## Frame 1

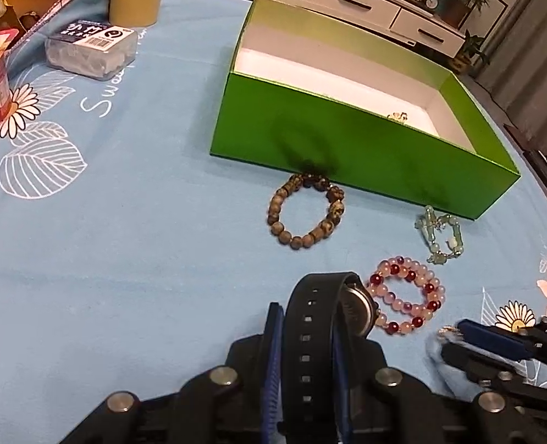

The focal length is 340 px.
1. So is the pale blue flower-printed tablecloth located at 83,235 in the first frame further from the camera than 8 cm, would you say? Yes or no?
yes
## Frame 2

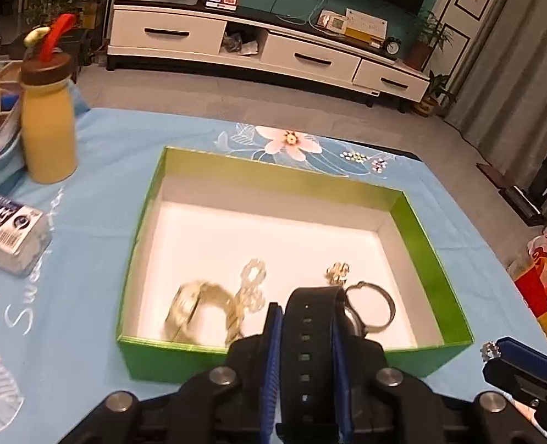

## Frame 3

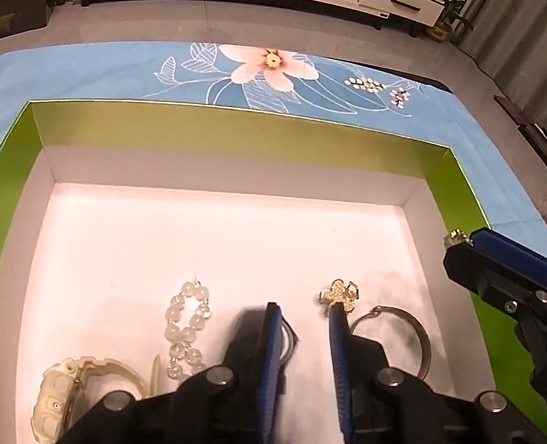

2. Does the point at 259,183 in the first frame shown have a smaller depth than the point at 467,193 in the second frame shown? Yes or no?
yes
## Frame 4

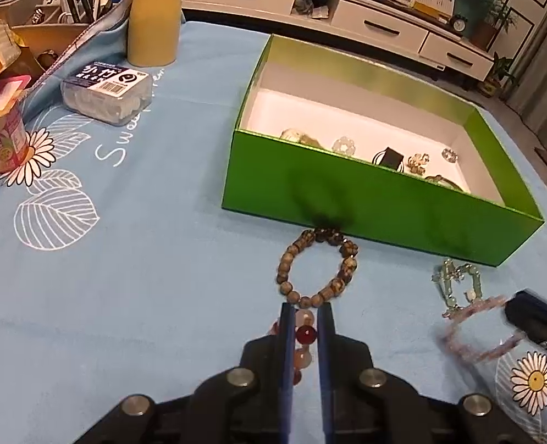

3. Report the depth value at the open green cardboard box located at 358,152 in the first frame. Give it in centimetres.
about 24.8 cm
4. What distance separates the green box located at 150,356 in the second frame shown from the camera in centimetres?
about 19.0 cm
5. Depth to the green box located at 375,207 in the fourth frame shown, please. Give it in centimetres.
about 24.1 cm
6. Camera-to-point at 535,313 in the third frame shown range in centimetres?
about 9.0 cm
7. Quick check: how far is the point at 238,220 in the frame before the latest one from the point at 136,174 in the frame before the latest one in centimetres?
about 7.4 cm
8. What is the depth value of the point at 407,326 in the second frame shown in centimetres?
about 32.6 cm
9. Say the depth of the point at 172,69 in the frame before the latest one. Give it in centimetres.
about 30.6 cm
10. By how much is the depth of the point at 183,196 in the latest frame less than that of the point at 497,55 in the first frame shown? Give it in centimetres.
187.6 cm
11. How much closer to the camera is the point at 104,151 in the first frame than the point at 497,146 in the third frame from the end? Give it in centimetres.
189.0 cm
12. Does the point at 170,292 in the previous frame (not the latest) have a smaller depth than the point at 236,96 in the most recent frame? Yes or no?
yes
